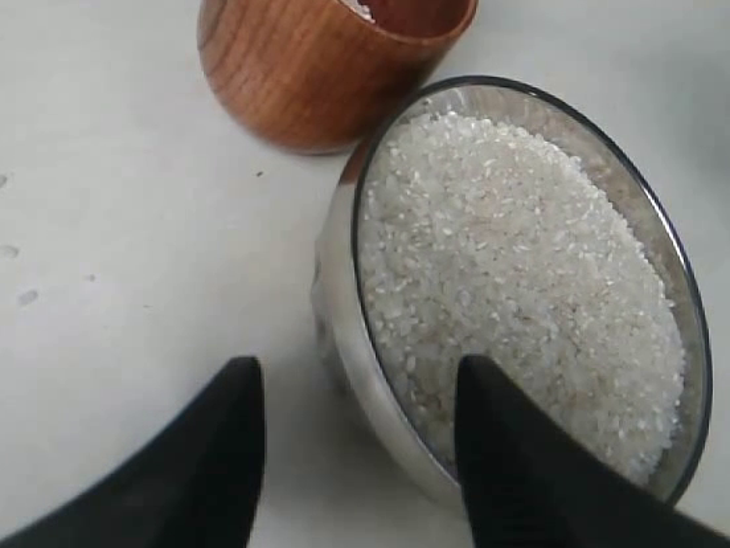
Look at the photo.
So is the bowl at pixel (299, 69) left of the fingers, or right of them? Left
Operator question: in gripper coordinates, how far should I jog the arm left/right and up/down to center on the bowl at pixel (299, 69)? Left 1 in, up 2 in
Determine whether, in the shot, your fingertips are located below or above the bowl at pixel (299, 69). Below
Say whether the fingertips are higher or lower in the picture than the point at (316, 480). Higher
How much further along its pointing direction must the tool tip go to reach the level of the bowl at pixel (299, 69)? Around 3 in
